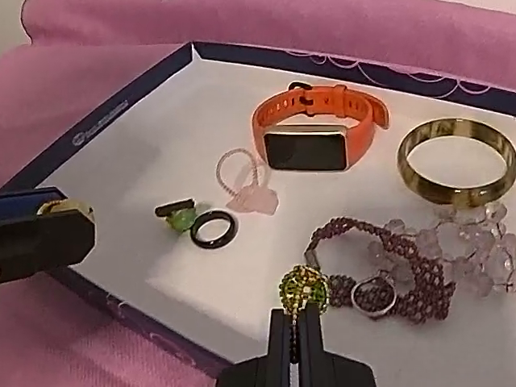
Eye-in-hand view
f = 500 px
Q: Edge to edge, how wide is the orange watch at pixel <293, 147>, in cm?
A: 7.5
